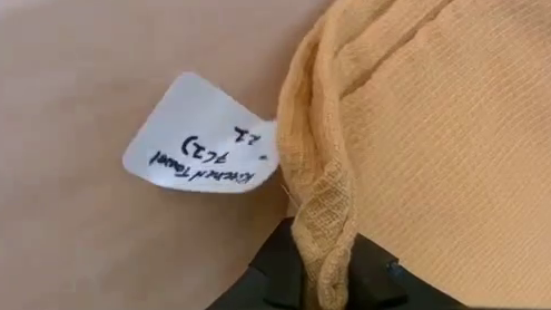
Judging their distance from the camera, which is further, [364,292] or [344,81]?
[344,81]

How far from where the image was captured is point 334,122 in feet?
0.342

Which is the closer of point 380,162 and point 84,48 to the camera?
point 84,48

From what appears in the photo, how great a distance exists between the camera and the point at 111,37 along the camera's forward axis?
4.02 inches

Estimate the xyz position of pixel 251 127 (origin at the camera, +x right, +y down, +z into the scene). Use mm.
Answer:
(-8, -9, 116)

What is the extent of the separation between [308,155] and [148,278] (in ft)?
0.207

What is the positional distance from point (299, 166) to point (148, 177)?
46 mm

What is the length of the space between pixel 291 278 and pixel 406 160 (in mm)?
78

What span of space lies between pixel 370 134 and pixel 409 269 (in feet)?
0.171

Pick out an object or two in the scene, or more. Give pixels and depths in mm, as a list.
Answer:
- small white tag (203, 149): 112 mm

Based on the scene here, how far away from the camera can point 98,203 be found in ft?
0.341

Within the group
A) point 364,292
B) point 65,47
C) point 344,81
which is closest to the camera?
point 364,292

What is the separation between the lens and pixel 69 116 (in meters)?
0.100

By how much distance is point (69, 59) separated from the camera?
0.099 metres

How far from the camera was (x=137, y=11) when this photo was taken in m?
0.104

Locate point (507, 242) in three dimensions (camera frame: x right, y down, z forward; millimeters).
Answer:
(95, 36, 145)

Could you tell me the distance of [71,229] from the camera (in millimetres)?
102

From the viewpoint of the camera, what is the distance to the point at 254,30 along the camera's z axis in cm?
11.6
